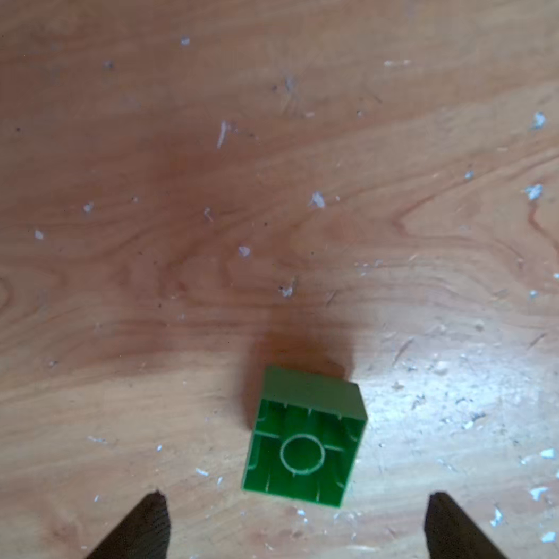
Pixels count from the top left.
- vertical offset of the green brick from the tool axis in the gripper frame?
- 12 millimeters up
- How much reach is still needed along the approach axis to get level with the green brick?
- approx. 21 millimeters
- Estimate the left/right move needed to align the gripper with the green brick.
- 5 millimeters to the right
